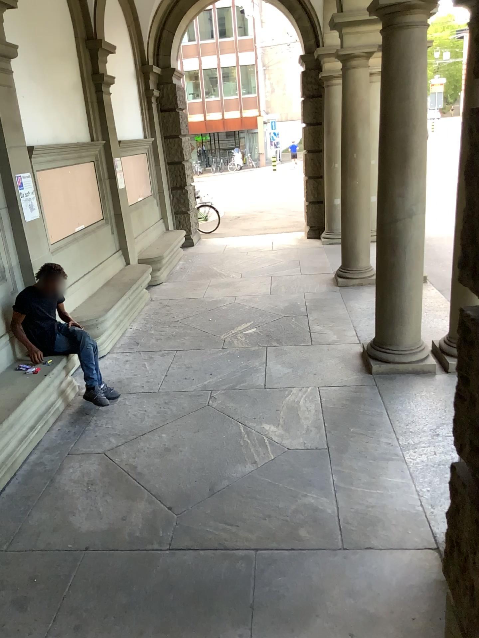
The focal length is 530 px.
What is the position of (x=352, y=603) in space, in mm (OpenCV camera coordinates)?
(552, 1420, 2578)

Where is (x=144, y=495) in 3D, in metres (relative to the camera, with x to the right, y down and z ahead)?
(-0.61, 1.20, 3.46)

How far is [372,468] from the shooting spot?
3561 mm

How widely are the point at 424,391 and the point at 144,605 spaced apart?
2924mm

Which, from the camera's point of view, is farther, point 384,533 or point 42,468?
point 42,468

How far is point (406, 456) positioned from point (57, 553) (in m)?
2.31

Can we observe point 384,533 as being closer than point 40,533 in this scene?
Yes

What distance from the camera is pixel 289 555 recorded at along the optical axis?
114 inches

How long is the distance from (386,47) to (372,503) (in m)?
3.52

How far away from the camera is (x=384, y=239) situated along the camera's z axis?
481cm

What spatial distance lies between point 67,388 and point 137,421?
0.83 m

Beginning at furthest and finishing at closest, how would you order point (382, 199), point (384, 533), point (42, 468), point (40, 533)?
1. point (382, 199)
2. point (42, 468)
3. point (40, 533)
4. point (384, 533)

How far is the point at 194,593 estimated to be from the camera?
2693 millimetres

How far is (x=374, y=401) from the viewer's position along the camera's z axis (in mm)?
4434

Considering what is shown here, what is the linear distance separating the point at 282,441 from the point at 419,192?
2344 millimetres

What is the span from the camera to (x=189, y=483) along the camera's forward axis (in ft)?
11.7

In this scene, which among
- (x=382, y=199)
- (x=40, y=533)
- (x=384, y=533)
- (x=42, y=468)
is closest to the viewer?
(x=384, y=533)

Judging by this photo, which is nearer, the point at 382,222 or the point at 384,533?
the point at 384,533

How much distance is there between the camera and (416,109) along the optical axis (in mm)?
4246

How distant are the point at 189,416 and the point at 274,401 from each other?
2.40 feet

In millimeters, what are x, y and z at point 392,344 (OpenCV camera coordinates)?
(1438, 300, 4965)

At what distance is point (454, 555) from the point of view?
5.33 ft

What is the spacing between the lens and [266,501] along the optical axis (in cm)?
334
